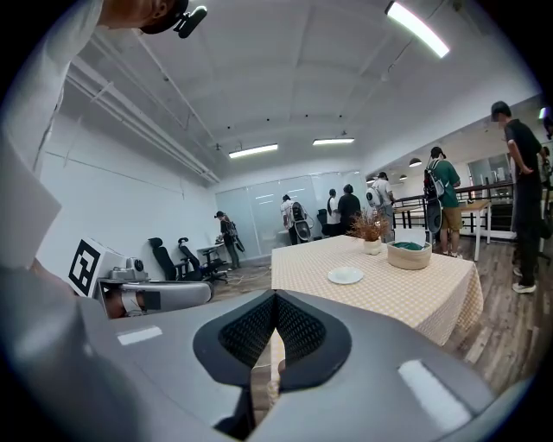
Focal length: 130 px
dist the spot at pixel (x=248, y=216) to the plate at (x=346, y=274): 3.61 m
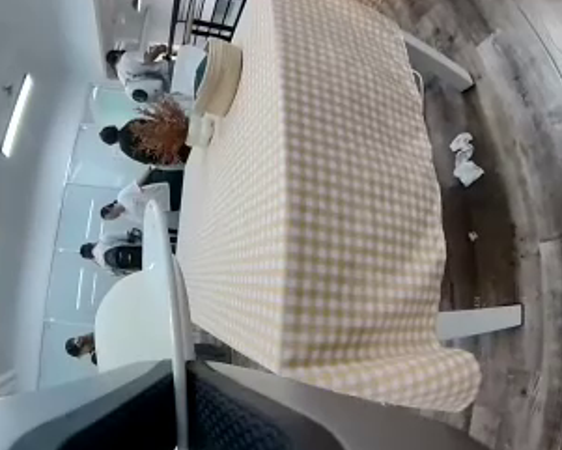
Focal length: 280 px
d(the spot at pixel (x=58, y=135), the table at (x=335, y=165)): 4.81 m
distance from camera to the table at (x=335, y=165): 0.43 m
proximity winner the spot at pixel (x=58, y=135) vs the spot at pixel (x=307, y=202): the spot at pixel (x=307, y=202)
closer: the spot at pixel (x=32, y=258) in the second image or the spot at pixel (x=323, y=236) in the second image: the spot at pixel (x=323, y=236) in the second image
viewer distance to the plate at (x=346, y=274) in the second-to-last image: 0.52 m
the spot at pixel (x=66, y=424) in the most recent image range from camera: 0.05 m
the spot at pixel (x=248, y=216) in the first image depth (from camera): 3.90 m
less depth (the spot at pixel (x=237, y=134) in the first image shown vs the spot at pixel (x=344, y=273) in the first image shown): the spot at pixel (x=344, y=273) in the first image shown
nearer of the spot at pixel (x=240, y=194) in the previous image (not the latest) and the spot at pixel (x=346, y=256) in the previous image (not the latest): the spot at pixel (x=346, y=256) in the previous image (not the latest)
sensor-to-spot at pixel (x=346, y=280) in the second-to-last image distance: 0.47 m
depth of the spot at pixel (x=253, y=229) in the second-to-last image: 3.91 m
